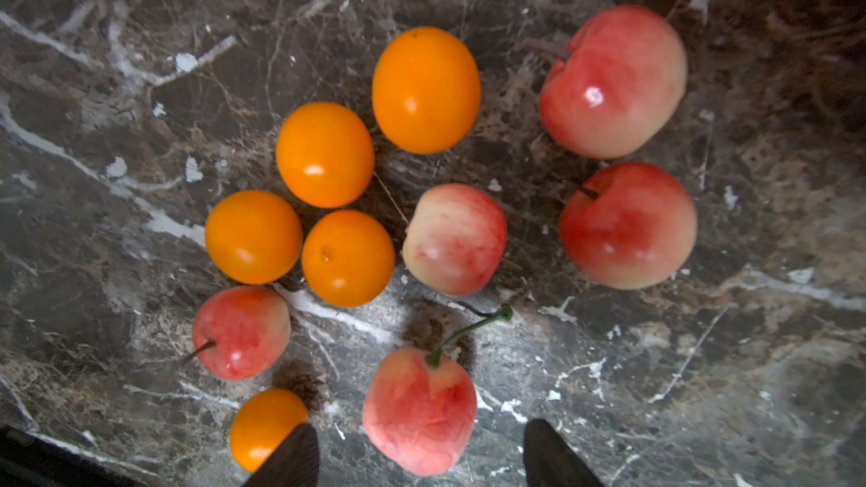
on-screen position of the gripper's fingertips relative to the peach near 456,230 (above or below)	Below.
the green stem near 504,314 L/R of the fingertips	Right.
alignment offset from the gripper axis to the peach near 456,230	Right 1.0 centimeters / up 5.2 centimeters.
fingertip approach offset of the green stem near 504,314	4.6 centimeters.
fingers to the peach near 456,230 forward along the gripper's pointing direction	2.5 centimeters.
